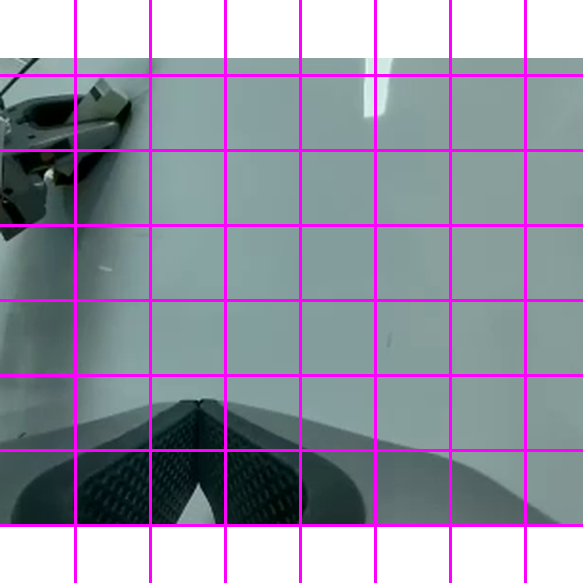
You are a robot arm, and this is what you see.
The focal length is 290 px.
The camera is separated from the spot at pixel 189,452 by 3.8 in.
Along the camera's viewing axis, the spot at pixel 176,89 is 8.7 in out.
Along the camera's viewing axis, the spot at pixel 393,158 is 7.0 in out.
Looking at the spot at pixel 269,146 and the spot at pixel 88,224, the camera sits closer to the spot at pixel 269,146.
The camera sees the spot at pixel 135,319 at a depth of 8.8 in.
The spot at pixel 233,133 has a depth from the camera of 8.1 in.
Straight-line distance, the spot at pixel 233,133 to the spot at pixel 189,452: 8.6 in.
